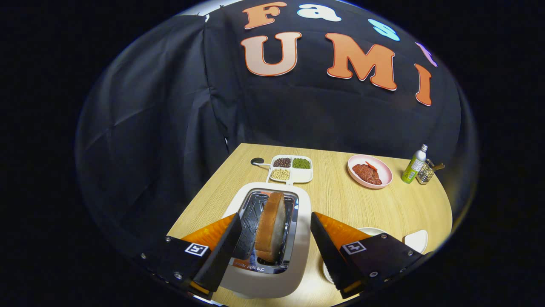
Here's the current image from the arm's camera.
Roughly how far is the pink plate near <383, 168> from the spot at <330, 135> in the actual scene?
I'd say 338 millimeters.
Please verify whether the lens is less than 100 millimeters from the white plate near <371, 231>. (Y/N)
N
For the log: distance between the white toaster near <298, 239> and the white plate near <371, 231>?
I'd say 253 millimeters.
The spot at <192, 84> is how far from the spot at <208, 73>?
Straight line: 122 millimeters.
